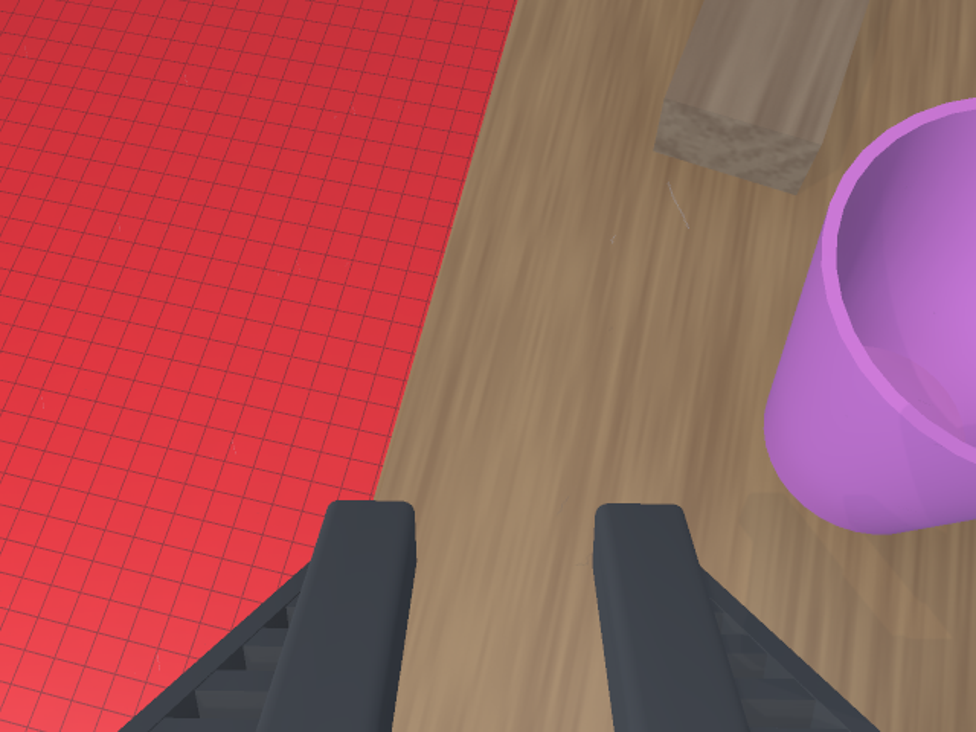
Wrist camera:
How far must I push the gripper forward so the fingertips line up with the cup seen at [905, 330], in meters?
The cup seen at [905, 330]: 0.174 m.
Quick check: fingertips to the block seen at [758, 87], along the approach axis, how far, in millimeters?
Around 225 mm forward.
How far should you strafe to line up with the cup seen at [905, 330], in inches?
Maybe 4.8 in right.
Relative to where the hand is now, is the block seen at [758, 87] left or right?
Looks like right.
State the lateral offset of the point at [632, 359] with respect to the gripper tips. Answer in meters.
Around 0.041 m right.
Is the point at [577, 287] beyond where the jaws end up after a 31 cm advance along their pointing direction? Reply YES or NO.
NO
